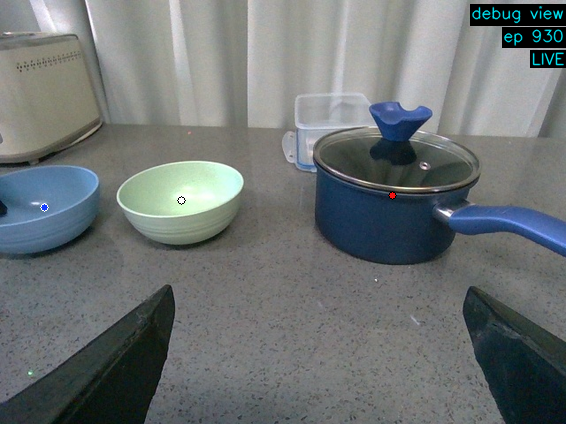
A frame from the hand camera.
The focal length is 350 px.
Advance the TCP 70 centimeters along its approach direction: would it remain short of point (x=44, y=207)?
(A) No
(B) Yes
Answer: A
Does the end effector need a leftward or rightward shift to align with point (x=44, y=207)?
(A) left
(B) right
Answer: A
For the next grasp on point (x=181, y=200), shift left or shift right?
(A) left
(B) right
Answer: A
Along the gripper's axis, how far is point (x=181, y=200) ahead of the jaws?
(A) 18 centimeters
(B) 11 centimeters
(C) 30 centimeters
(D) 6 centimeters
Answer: C
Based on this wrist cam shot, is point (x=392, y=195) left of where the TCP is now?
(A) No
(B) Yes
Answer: A
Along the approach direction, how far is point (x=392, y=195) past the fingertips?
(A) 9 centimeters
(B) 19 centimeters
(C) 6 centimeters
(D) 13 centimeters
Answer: B
